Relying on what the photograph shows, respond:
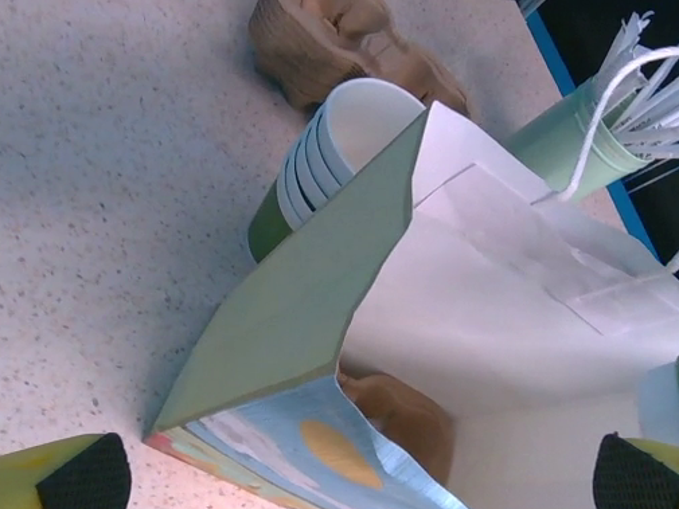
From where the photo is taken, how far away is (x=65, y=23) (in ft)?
1.408

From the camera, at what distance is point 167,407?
1.005 ft

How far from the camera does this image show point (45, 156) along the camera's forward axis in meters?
0.382

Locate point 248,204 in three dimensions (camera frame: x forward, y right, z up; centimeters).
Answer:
(44.9, -7.7, 4.2)

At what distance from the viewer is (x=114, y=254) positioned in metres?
0.379

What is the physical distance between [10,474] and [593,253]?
0.734 feet

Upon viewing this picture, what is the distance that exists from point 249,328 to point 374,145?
0.502 ft

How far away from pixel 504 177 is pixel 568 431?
0.193 meters

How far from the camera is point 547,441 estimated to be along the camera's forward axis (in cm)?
32.7

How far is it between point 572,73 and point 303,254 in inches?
30.52

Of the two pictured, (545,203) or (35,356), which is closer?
(545,203)

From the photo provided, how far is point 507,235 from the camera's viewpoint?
0.241 metres

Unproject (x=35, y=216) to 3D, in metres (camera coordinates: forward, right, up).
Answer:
(0.363, -0.208, 0.026)

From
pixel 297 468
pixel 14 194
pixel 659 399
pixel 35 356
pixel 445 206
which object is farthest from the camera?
pixel 14 194

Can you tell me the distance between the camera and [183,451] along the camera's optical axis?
31.7 centimetres

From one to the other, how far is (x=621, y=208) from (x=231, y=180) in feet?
1.965

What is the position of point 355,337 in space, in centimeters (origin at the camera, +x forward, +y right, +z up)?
(36.7, 1.2, -5.9)

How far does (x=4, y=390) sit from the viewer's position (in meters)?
0.317

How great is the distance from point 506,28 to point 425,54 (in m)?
0.371

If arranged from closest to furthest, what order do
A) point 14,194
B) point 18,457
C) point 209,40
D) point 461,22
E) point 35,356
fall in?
point 18,457
point 35,356
point 14,194
point 209,40
point 461,22

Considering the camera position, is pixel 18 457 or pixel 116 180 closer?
pixel 18 457

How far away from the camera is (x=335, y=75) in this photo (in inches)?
17.43

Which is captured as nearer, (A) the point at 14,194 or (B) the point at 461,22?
(A) the point at 14,194
